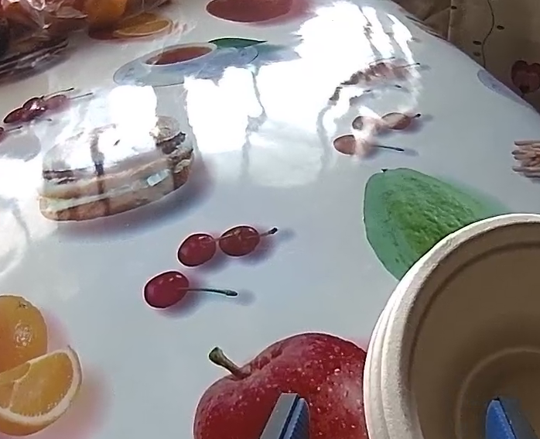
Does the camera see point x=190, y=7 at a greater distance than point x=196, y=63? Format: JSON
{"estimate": true}
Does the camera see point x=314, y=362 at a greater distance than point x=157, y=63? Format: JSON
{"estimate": false}
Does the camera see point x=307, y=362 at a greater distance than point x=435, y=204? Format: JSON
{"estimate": false}
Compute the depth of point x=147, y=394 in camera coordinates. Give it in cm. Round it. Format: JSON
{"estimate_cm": 17}
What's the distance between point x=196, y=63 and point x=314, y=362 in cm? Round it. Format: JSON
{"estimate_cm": 25}
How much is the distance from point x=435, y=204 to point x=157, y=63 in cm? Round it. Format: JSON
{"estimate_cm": 23}
